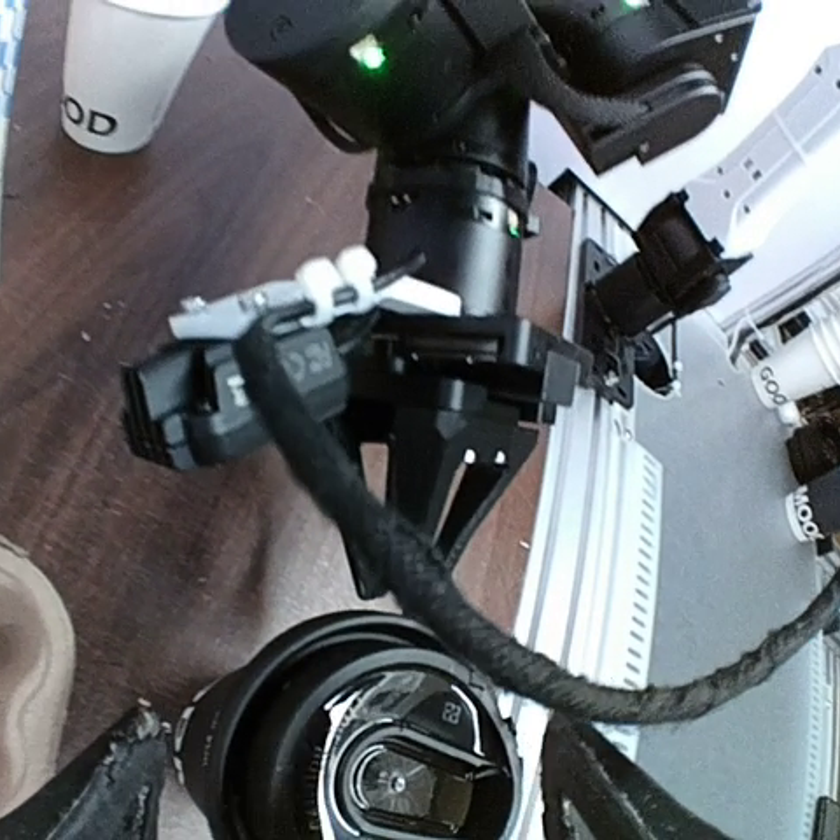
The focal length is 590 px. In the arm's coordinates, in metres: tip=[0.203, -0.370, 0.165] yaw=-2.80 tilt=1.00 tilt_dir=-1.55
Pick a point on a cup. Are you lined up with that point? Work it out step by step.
Cup: at (132, 48)
Spot straight below the gripper: (286, 740)
Offset right in the image ≈ -0.099 m
Offset up in the image ≈ 0.294 m
Image right, in the arm's axes = (cos(yaw), sin(yaw)) = (cos(-2.80), sin(-2.80)) = (-0.942, -0.335)
Image up, in the arm's axes = (-sin(yaw), cos(yaw)) = (0.335, -0.942)
Move = offset right × image right + offset up × image up = -0.099 × (-0.942, -0.335) + 0.294 × (0.335, -0.942) = (0.192, -0.244) m
Goal = tip + move = (0.203, -0.370) + (0.192, -0.244) = (0.395, -0.614) m
Distance to move = √(0.192² + (-0.244)²) = 0.310 m
Lined up (within 0.02 m)? 0.310 ≥ 0.02, so no
